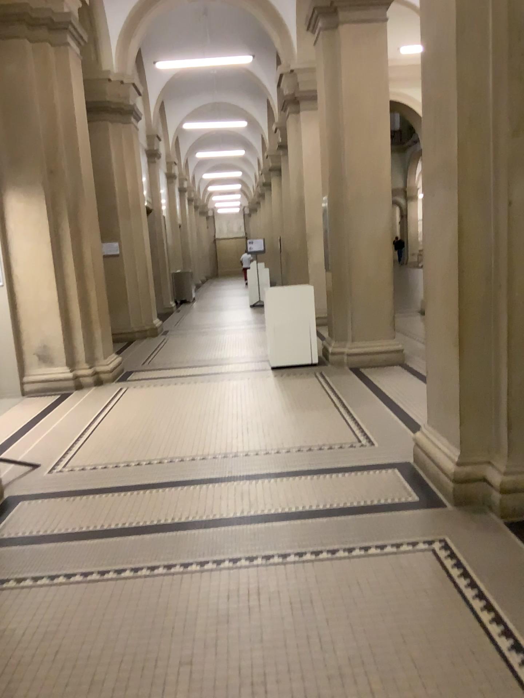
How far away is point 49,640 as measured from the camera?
230 cm

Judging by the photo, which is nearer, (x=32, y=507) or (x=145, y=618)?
(x=145, y=618)

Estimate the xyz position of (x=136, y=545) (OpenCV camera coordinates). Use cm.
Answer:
(-66, 104, 301)

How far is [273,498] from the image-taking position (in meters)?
3.47

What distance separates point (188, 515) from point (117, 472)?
97 centimetres

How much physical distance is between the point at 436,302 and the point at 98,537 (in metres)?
2.35

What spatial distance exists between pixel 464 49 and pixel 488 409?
6.20 ft

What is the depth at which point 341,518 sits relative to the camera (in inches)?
124

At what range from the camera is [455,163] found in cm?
310

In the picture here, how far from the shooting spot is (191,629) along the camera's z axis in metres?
2.31

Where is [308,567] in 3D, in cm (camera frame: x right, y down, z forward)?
(21, 103, 270)

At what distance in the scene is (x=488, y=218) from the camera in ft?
9.88

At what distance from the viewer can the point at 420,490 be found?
3.44 m

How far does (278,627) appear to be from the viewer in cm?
229

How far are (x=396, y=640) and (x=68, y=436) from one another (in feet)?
11.5

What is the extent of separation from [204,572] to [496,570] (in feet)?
4.35

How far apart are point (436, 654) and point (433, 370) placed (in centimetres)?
185

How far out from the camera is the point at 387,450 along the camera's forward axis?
4.14 metres

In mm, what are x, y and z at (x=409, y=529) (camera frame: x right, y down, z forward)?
(758, 944, 2994)
